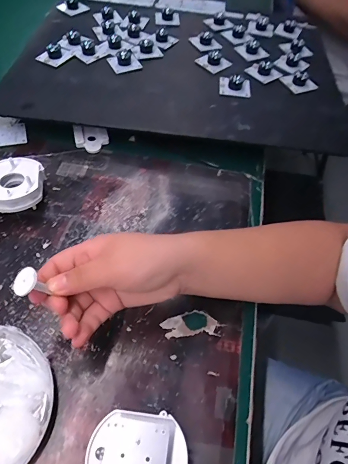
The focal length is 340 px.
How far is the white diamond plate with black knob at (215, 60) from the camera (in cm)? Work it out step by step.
Opposite edges: (194, 60), (231, 64)
True size: about 5.8 cm
Size in the image = sqrt((231 - 194)^2 + (64 - 60)^2) = 37 px
Distance from the camera = focal length * true size / size in the image = 340 * 5.8 / 37 = 53.3 cm
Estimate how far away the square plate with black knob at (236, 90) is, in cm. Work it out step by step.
Opposite edges: (219, 86), (250, 86)
True size: about 4.5 cm
Size in the image = 250 - 219 = 31 px
Distance from the camera = focal length * true size / size in the image = 340 * 4.5 / 31 = 49.4 cm
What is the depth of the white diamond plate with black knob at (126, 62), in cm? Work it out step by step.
Opposite edges: (113, 71), (136, 58)
True size: about 3.9 cm
Size in the image = sqrt((136 - 113)^2 + (71 - 58)^2) = 26 px
Distance from the camera = focal length * true size / size in the image = 340 * 3.9 / 26 = 51.0 cm
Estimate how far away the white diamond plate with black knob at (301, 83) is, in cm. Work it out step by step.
Opposite edges: (279, 79), (317, 88)
True size: about 5.9 cm
Size in the image = sqrt((317 - 279)^2 + (88 - 79)^2) = 39 px
Distance from the camera = focal length * true size / size in the image = 340 * 5.9 / 39 = 51.4 cm
